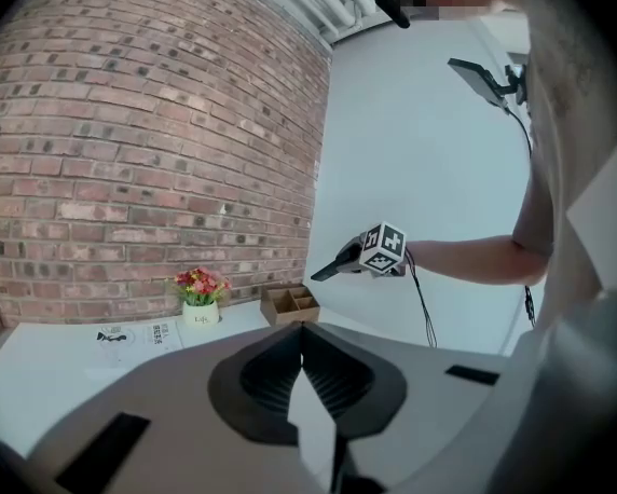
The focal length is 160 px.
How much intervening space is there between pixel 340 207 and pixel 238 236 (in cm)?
53.7

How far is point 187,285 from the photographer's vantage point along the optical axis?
0.418 meters

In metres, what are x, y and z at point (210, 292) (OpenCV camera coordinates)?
(-0.312, 0.150, 0.463)

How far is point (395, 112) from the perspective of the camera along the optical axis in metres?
0.636

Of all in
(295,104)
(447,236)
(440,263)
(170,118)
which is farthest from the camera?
(295,104)

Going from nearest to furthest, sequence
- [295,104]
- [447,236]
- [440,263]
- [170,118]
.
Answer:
[440,263]
[170,118]
[447,236]
[295,104]

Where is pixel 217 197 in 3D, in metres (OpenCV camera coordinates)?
(-0.332, -0.180, 0.528)

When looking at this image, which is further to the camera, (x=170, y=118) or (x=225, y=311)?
(x=225, y=311)

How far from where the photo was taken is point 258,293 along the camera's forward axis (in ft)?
2.471

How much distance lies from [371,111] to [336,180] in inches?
17.71

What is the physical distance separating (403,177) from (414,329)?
66.8 cm

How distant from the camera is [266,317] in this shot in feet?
1.953

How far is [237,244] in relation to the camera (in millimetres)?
629

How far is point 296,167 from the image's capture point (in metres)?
0.795

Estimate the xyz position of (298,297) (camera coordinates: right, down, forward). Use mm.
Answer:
(-43, 219, 692)

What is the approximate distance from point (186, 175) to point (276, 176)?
1.299ft

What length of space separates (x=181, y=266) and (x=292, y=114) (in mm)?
876

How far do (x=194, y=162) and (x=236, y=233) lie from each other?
1.014ft

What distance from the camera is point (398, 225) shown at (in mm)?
668

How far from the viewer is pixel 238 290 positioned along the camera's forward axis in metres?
0.667

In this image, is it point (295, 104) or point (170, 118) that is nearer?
point (170, 118)

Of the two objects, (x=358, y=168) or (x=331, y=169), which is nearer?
(x=358, y=168)

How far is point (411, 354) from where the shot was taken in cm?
5.8
